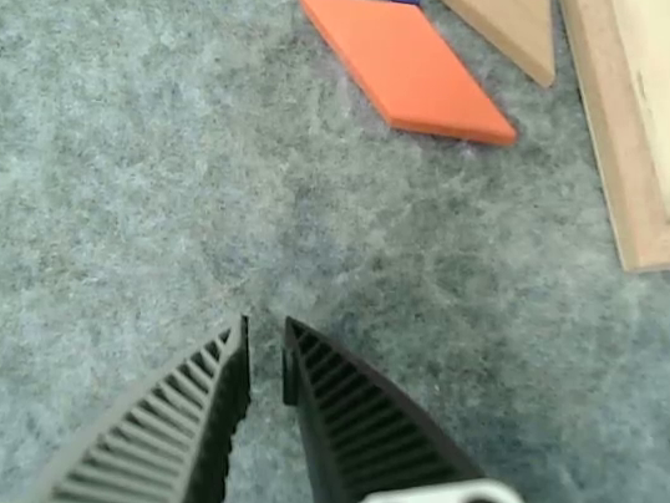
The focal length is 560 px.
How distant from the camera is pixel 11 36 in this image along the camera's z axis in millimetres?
169

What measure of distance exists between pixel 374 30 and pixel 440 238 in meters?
0.061

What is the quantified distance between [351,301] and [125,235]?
6.5 centimetres

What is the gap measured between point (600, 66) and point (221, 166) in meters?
0.107

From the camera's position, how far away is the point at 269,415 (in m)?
0.140

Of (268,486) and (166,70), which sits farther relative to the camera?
(166,70)

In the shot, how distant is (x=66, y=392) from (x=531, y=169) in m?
0.136

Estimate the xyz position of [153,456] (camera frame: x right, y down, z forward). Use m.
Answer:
(-0.028, 0.031, 0.085)

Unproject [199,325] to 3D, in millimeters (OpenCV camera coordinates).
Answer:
(-35, 19, 146)

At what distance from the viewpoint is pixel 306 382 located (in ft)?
0.351

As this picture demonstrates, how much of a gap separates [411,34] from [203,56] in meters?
0.060

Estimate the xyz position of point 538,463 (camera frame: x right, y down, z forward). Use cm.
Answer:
(4.8, 5.1, 13.7)

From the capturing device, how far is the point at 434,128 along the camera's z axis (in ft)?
0.506

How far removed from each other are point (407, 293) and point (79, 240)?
0.091 m

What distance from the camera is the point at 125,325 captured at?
146 mm

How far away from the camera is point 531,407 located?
140 mm

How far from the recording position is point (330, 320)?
0.477 feet

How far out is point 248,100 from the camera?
161 mm

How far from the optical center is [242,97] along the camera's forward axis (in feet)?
0.530

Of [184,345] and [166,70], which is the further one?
[166,70]
